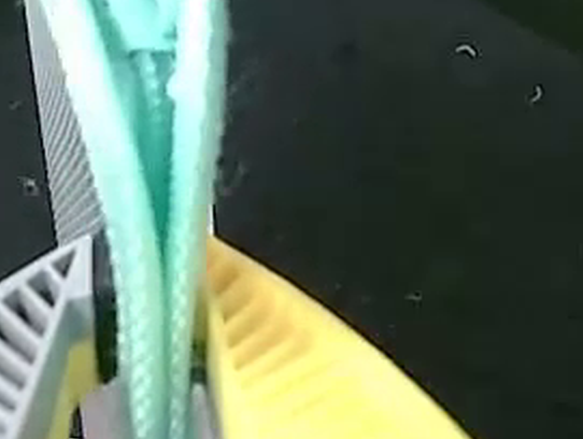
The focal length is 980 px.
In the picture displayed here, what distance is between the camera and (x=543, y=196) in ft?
1.140

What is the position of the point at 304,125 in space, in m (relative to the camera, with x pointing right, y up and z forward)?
(0.005, 0.034, 0.356)

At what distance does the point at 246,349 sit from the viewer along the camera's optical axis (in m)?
0.109

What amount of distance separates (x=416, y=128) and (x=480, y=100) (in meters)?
0.029

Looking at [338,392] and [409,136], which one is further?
[409,136]

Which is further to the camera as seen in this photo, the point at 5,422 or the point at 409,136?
the point at 409,136

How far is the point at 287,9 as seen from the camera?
0.387 m

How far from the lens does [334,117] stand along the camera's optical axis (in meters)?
0.359

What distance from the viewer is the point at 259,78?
1.202 ft

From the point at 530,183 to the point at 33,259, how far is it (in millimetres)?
171

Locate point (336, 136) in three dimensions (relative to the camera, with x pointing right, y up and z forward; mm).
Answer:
(16, 30, 354)

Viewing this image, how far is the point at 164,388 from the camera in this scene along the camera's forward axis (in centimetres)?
11.4

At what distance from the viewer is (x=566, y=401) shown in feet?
1.009

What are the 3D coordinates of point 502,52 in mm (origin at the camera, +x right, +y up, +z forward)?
(80, 64, 383)

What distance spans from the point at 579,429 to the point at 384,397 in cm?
21.8

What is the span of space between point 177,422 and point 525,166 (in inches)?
10.23

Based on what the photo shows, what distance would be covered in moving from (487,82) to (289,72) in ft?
0.240

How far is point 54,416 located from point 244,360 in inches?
0.86

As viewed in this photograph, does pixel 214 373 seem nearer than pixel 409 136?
Yes

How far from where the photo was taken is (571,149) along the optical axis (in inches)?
14.15

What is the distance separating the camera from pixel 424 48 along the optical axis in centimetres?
38.2
